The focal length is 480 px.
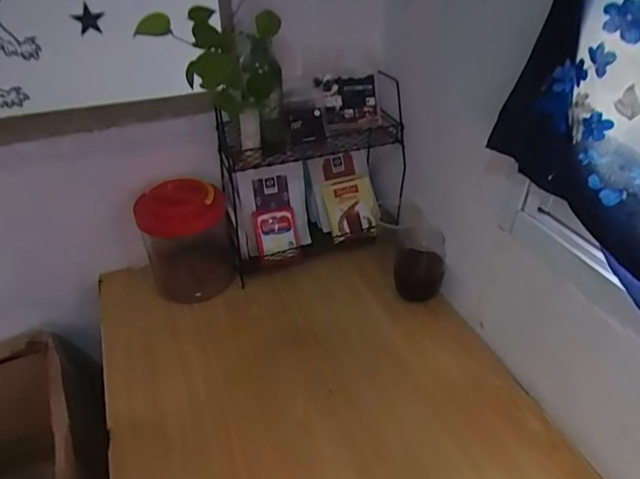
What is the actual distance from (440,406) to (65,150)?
65.9cm

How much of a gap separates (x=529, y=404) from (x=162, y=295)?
612mm

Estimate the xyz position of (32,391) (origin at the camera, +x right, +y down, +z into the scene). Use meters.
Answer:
(-0.514, 0.272, 0.862)

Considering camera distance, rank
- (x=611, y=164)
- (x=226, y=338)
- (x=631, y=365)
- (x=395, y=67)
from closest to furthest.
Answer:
(x=611, y=164) → (x=631, y=365) → (x=226, y=338) → (x=395, y=67)

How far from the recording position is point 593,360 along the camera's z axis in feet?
1.861

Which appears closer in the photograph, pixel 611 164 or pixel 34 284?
pixel 611 164

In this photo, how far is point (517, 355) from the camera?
0.682m

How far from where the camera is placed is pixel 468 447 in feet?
2.004

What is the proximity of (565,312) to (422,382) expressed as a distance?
8.48 inches

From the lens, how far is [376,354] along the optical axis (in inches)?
28.67

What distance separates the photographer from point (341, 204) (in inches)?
36.41

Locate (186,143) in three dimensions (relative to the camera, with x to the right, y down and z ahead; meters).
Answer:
(-0.220, -0.158, 0.791)

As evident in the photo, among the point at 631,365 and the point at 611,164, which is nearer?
the point at 611,164

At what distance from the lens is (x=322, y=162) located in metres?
0.888

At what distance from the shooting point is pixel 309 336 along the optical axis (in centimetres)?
75.1

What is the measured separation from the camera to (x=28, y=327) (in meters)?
0.888

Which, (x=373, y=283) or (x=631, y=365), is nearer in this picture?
(x=631, y=365)

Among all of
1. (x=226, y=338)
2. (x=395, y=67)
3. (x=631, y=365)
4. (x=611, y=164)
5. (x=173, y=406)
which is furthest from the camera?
(x=395, y=67)

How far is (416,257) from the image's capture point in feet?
2.566

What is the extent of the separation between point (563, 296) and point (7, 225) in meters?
0.814

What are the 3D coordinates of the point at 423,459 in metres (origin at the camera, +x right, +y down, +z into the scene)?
(0.129, 0.275, 0.602)

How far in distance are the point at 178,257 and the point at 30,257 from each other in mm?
238

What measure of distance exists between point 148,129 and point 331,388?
1.567 ft
